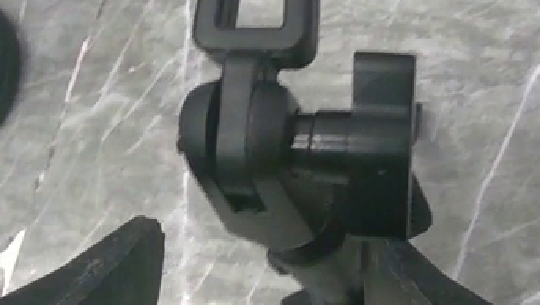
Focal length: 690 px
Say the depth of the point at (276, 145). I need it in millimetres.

approximately 131 millimetres

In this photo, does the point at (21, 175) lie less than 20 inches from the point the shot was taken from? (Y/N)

Y

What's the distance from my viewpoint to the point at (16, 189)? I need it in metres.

approximately 0.350 metres

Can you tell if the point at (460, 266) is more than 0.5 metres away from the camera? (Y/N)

N

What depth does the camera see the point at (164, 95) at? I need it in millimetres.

approximately 354 millimetres

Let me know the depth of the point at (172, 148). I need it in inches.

approximately 13.5 inches

